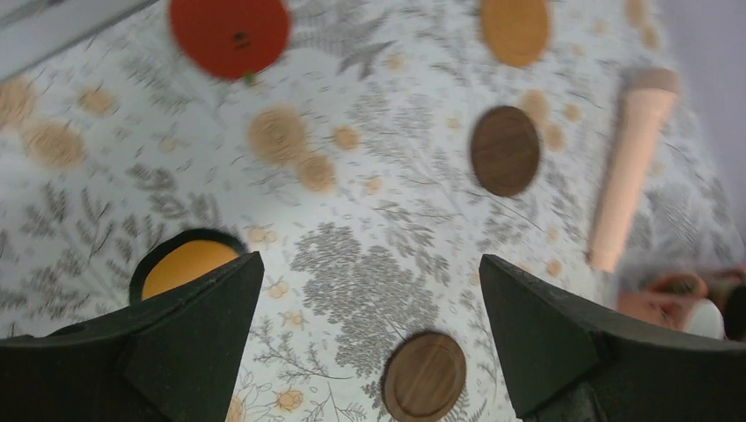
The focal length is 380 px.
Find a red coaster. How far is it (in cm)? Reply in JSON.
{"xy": [229, 34], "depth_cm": 27.5}
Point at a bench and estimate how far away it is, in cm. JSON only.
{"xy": [369, 272], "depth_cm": 33.0}
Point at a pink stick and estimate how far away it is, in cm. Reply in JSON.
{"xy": [629, 167], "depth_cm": 41.6}
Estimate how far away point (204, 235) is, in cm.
27.6
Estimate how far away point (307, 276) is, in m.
0.31
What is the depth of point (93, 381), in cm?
6.0
